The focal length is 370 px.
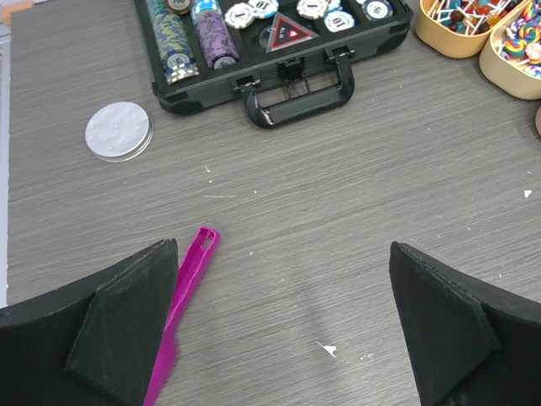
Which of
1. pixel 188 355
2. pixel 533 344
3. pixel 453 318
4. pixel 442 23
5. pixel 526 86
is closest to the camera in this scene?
pixel 533 344

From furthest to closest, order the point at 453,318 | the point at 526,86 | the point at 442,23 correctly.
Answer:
the point at 442,23 > the point at 526,86 > the point at 453,318

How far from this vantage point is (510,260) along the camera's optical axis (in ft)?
1.21

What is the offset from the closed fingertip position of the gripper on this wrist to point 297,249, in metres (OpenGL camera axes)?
(0.025, -0.032, -0.247)

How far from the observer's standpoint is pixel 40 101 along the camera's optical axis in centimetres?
51.2

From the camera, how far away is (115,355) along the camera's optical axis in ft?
0.32

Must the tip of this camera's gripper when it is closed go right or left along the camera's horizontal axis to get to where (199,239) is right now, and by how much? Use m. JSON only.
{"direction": "left", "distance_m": 0.079}

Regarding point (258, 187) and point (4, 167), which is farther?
point (4, 167)

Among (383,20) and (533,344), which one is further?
(383,20)

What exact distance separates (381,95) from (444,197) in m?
0.15

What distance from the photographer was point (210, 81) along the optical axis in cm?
42.9

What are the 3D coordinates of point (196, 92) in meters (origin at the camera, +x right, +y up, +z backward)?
(-0.087, 0.130, -0.437)

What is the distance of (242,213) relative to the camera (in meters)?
0.42

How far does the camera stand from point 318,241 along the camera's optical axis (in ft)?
1.31

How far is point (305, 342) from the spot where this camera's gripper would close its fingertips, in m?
0.24

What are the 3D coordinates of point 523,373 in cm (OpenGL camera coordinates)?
(4.6, -3.1, -6.3)

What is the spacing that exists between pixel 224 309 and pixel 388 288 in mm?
171

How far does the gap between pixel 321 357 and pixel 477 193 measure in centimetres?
24.9

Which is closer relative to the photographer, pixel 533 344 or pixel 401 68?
pixel 533 344

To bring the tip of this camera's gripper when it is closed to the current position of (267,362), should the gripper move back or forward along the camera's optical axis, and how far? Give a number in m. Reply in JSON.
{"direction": "forward", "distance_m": 0.207}

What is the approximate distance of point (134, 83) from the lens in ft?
1.67

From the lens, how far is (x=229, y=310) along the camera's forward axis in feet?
1.25

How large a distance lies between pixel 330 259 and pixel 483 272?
0.518ft

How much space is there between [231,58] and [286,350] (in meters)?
0.33

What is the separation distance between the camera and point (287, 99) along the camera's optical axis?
444 mm

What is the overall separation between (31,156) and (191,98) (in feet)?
0.73

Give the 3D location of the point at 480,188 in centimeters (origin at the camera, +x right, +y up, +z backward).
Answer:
(23.9, 1.7, -40.2)
